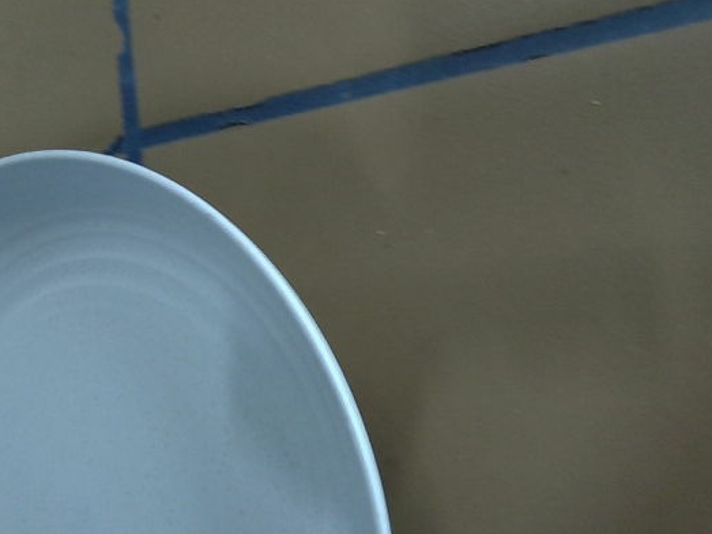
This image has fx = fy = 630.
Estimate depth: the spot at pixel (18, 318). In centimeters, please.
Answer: approx. 20.9 cm
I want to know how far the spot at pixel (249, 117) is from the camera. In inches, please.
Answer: approx. 11.1 in
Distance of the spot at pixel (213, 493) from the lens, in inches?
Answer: approx. 7.3 in
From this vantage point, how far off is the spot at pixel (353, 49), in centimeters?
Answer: approx. 26.5 cm
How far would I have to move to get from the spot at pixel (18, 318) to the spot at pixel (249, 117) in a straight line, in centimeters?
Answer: approx. 13.0 cm
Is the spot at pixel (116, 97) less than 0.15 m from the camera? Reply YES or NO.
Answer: NO
